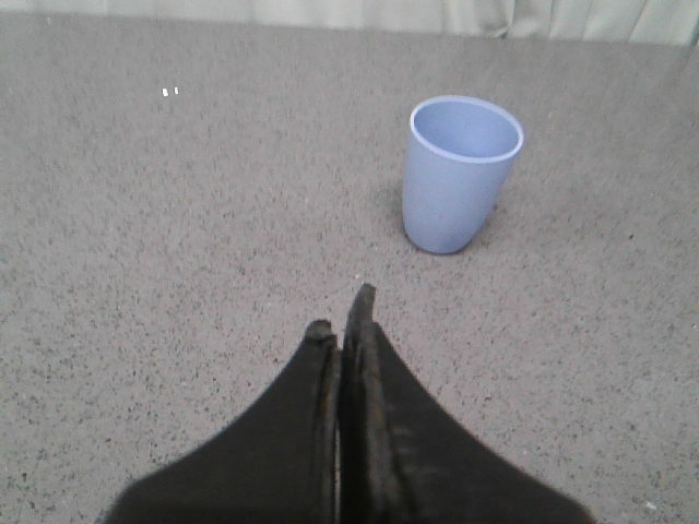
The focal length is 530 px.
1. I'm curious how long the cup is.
117 mm
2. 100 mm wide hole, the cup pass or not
yes
